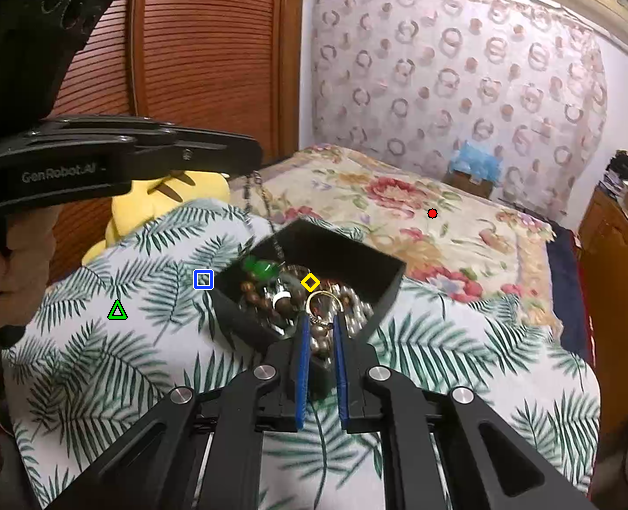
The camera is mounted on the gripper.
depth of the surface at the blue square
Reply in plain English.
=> The surface at the blue square appears at a camera distance of 297 mm.
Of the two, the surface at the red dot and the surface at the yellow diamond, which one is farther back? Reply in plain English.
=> As for the surface at the red dot and the surface at the yellow diamond, the farther away is the surface at the red dot.
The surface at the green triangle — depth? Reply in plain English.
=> From the look of it, the surface at the green triangle is 253 mm from the camera.
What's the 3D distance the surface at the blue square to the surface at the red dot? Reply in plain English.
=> The distance from the surface at the blue square to the surface at the red dot is 942 mm.
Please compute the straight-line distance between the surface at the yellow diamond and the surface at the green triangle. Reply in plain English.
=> The surface at the green triangle lies at a distance from the surface at the yellow diamond of about 233 mm.
